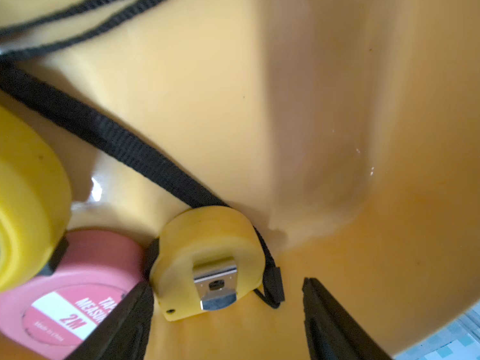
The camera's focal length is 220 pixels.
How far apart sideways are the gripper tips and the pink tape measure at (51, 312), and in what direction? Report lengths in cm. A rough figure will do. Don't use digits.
seven centimetres to the left

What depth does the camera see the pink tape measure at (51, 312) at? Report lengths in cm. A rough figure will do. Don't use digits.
nine centimetres

